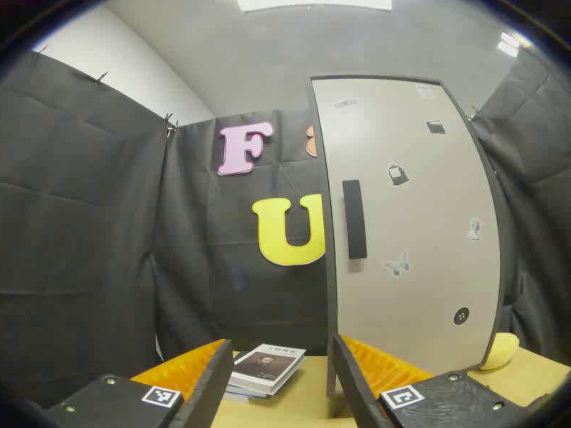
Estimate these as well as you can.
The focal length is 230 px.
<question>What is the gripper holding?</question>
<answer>The gripper doesn't appear to be holding anything.</answer>
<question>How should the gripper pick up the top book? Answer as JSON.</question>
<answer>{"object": "top book", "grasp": "pinch across its thickness at an open edge", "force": "gentle but firm", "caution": "keep it level and closed while lifting"}</answer>
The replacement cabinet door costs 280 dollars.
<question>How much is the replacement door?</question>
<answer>The replacement door costs 280 dollars.</answer>
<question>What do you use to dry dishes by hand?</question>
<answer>A tea towel</answer>
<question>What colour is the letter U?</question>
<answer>Yellow</answer>
<question>camera to point x=164, y=206 distance pls
(Unit: centimeters)</question>
<answer>About 106.4 cm.</answer>
<question>If you measured straight from point x=270, y=162 to the black vertical handle located at x=353, y=219 with a ruler, what would you get, in centimeters?</question>
<answer>About 83.3 cm.</answer>
<question>Point x=184, y=323 or the black vertical handle located at x=353, y=219, which one's closer?</question>
<answer>The black vertical handle located at x=353, y=219.</answer>
